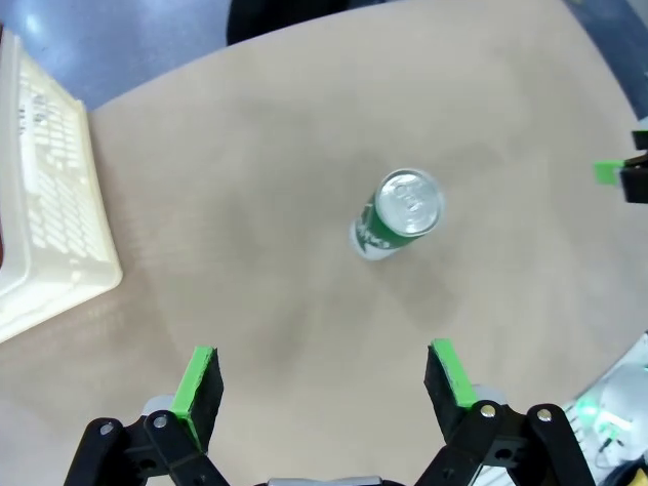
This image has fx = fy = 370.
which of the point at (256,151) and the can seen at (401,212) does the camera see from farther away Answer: the point at (256,151)
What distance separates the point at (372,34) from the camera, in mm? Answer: around 437 mm
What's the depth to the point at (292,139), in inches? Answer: around 16.0 in
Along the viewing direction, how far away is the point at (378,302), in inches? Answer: around 15.3 in
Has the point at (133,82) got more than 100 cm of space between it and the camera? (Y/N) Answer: Y
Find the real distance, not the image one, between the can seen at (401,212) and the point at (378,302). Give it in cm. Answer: around 14.8 cm
